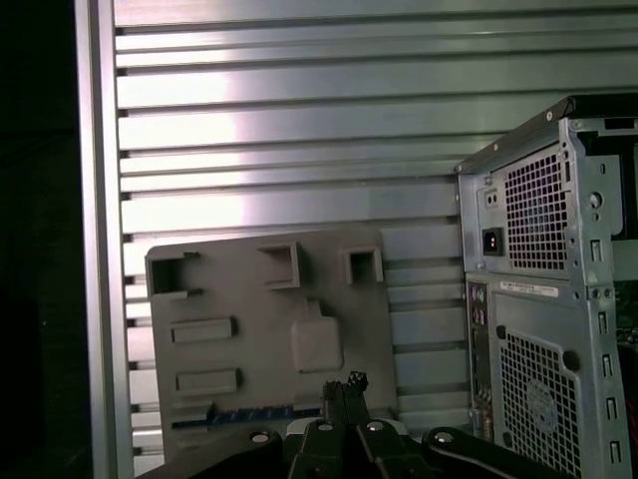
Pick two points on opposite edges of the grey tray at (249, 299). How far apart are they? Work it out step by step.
Physical size ≈ 21.9 cm
Edges: (154, 353), (392, 330)
Size in the image = √((392 − 154)² + (353 − 330)²) = 239 px
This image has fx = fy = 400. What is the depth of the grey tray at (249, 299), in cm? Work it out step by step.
Distance = focal length × physical size / size in the image = 400 × 21.9 / 239 = 36.7 cm
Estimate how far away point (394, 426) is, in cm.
12.2
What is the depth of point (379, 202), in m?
0.38
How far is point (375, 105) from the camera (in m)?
0.38
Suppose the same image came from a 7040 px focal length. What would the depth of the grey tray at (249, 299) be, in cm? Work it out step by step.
Distance = focal length × physical size / size in the image = 7040 × 21.9 / 239 = 645.1 cm
